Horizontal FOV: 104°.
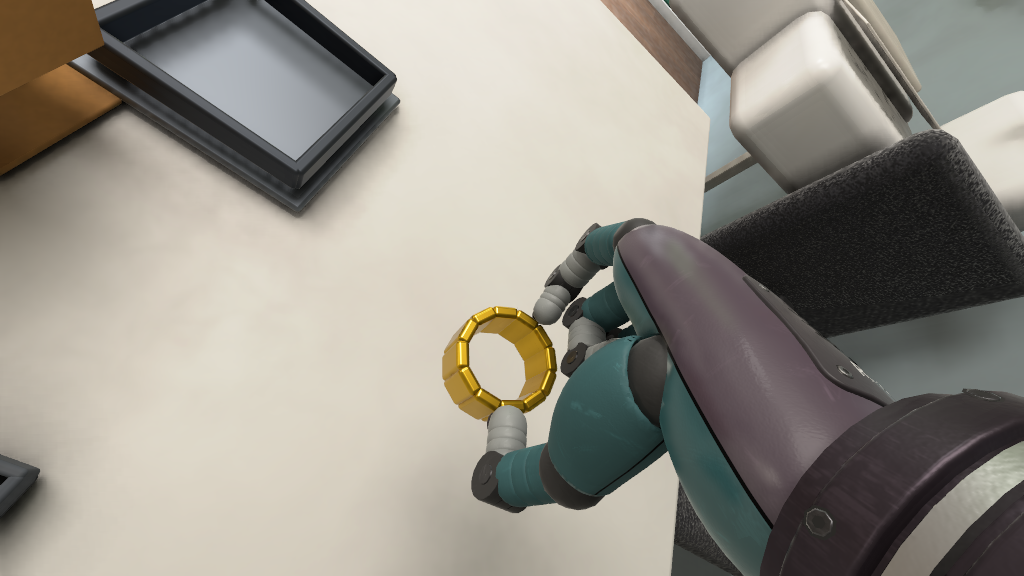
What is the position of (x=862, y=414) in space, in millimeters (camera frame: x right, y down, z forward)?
(60, 22, 69)

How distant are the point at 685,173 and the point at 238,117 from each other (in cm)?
62.3

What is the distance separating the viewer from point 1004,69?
4.132 ft

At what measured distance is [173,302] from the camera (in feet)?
0.800

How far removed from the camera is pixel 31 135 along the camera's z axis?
229 mm

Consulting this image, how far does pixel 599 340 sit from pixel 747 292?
0.074m

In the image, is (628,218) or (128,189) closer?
(128,189)

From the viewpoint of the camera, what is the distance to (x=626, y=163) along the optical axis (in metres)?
0.583

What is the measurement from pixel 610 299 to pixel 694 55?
385.7 cm

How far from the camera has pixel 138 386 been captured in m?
0.223

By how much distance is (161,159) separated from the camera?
266 mm

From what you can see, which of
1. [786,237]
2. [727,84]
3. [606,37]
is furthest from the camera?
[727,84]

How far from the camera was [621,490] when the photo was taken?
14.92 inches

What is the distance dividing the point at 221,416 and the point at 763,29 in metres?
1.136

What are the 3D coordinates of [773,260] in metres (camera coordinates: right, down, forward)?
(0.593, -0.062, 0.917)

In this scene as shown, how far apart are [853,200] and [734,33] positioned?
17.42 inches

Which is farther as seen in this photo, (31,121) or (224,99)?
(224,99)

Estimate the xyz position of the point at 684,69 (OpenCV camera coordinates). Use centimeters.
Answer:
(128.2, -162.4, 300.7)

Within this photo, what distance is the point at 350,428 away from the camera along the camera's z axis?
10.74 inches

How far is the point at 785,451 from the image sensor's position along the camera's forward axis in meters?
0.065

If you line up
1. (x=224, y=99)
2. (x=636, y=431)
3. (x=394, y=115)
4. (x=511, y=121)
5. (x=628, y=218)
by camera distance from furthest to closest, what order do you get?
1. (x=628, y=218)
2. (x=511, y=121)
3. (x=394, y=115)
4. (x=224, y=99)
5. (x=636, y=431)

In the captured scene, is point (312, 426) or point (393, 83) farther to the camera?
point (393, 83)

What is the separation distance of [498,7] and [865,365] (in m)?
1.279
